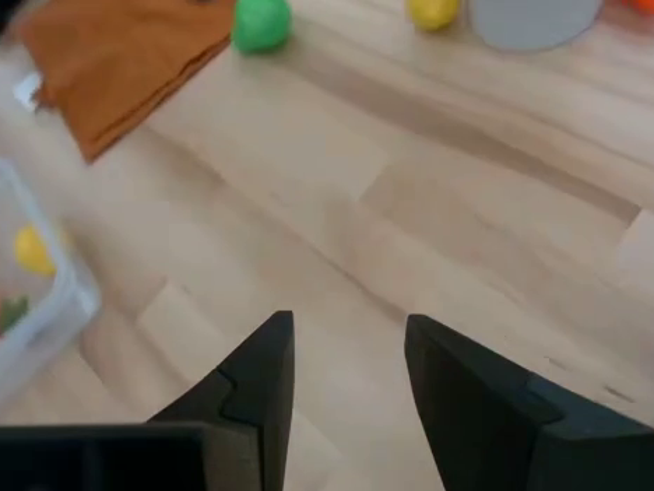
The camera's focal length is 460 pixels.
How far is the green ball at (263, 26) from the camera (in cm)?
41.0
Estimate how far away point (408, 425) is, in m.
0.28
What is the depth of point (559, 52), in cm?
32.6
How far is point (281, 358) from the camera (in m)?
0.08
